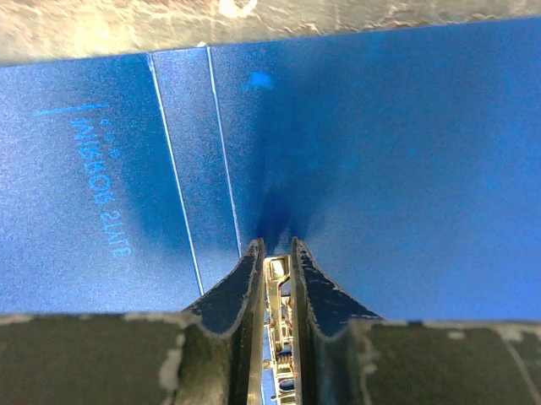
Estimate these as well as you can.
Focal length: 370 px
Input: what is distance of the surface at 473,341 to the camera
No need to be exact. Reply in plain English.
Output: The depth of the surface at 473,341 is 32 millimeters.
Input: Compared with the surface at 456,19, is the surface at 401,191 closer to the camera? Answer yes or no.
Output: No
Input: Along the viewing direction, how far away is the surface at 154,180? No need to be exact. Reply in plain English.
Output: The surface at 154,180 sits 134 millimeters from the camera.
